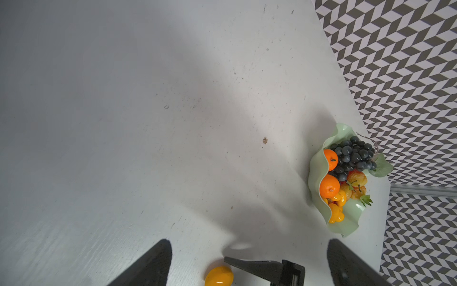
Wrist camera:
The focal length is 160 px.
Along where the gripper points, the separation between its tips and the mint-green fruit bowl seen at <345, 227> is 0.183 metres.
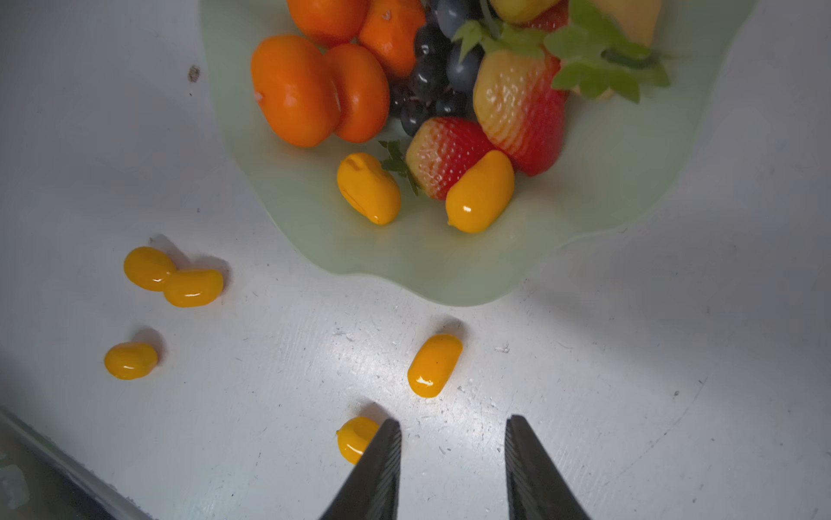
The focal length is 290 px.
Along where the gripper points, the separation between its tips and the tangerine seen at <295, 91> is 0.084 metres.
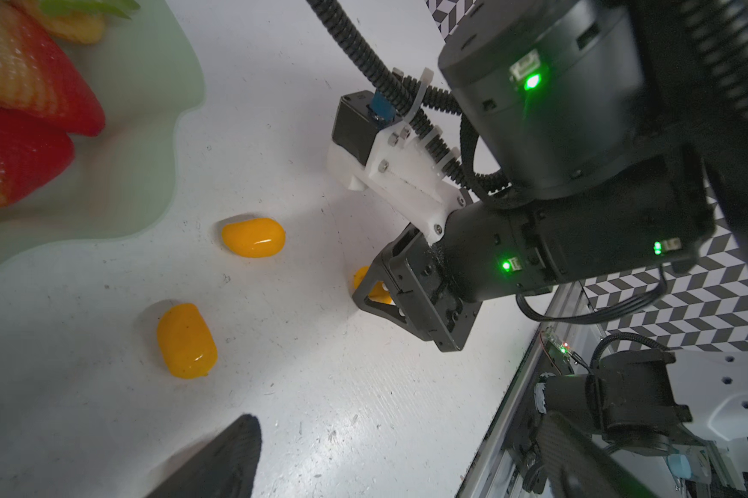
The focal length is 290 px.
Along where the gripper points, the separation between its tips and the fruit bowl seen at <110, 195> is 0.067 metres.
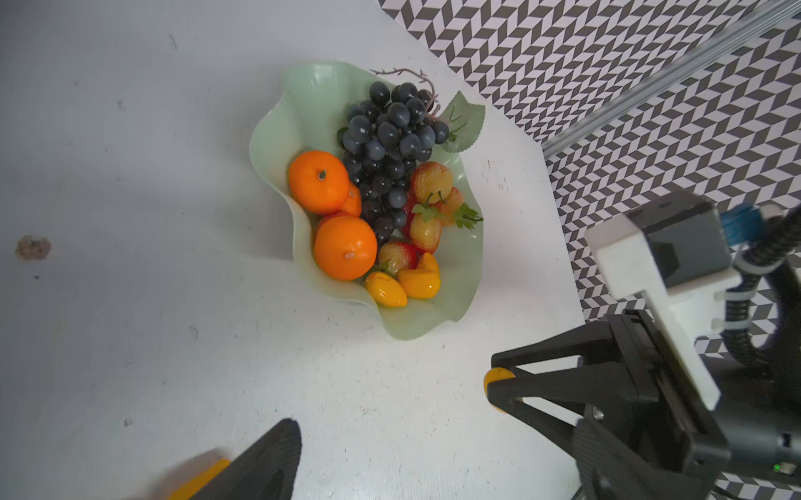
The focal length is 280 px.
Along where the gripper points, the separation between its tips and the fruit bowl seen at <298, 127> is 0.167 metres.
